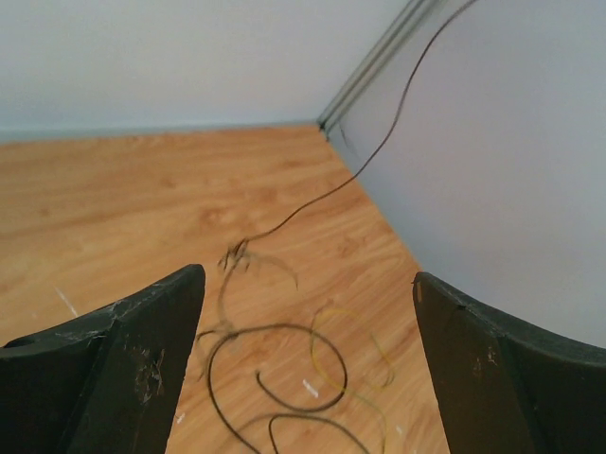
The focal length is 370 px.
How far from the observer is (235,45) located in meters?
0.517

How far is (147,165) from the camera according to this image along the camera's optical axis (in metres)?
0.495

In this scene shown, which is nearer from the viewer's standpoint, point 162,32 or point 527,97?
point 162,32

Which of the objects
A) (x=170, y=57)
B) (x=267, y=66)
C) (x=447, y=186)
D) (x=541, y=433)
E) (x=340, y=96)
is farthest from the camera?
(x=340, y=96)

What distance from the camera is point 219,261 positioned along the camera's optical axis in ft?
1.558

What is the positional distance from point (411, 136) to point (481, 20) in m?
0.229

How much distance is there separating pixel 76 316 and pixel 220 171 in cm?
29.0

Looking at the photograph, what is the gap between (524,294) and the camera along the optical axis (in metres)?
0.690

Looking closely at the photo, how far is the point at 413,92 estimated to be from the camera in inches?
28.71

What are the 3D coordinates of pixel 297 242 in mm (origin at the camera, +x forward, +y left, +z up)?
(576, 17, -19)

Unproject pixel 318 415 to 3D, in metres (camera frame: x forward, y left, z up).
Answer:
(0.431, -0.012, -0.218)

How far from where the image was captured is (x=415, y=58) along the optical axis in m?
0.711

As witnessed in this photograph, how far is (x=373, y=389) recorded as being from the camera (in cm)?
49.8

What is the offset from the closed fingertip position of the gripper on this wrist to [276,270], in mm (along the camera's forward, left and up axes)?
(370, 44, -38)

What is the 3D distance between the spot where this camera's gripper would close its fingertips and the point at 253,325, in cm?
32.4

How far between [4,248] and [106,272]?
0.090 m

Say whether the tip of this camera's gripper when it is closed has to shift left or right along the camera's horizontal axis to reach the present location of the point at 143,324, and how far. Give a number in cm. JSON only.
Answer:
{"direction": "left", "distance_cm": 4.3}

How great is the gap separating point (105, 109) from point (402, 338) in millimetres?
540

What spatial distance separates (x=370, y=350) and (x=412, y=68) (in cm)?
53.7

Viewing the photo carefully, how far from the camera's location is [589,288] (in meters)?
0.623

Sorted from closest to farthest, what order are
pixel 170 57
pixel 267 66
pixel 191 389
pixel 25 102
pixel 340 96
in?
pixel 191 389 → pixel 25 102 → pixel 170 57 → pixel 267 66 → pixel 340 96

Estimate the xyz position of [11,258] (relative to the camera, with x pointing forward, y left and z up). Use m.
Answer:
(0.345, 0.281, -0.027)

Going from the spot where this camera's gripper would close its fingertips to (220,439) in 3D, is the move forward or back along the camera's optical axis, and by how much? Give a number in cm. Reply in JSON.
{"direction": "forward", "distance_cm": 21.0}

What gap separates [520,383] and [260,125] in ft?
2.316

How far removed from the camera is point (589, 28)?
544mm

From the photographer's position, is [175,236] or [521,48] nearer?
[175,236]

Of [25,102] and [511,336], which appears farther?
[25,102]
